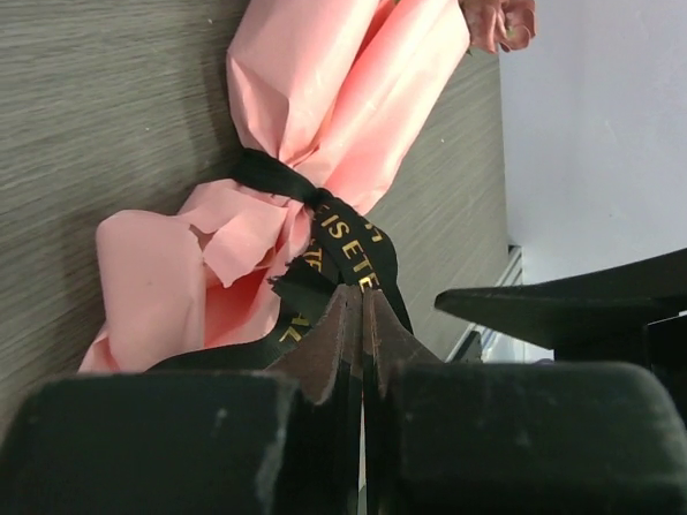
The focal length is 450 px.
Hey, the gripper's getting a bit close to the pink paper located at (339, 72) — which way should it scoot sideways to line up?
left
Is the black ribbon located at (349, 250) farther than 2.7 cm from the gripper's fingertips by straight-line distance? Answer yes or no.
yes
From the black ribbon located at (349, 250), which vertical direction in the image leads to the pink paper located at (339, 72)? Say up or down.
up
